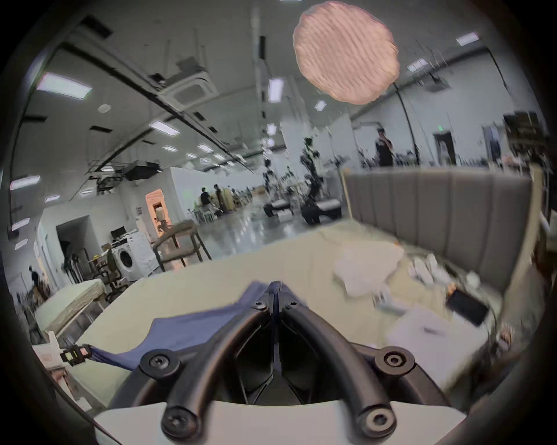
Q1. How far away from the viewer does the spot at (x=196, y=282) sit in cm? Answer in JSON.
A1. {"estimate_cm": 86}

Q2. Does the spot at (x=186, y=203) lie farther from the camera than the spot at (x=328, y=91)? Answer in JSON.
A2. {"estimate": true}

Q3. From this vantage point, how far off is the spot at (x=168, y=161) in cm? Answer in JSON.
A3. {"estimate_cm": 666}

